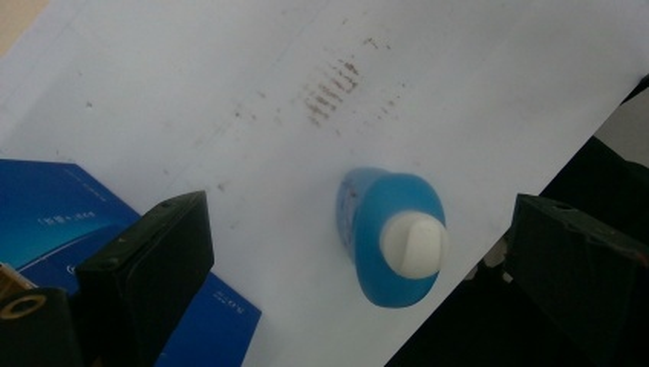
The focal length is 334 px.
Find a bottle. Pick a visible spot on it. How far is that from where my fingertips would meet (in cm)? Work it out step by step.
Where the fingertips would meet: pixel (353, 205), depth ≈ 11.4 cm
Bottle: pixel (394, 233), depth ≈ 15.8 cm
Ahead = object depth − fingertip depth = 15.8 − 11.4 = 4.4 cm
Right of the fingertips ≈ 2.3 cm
Down from the fingertips ≈ 1.6 cm
Distance = √(ahead² + right² + down²) = √(4.4² + 2.3² + 1.6²) = 5.2 cm
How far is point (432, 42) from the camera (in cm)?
34.2
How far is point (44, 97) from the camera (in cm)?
33.2
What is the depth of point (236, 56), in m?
0.335
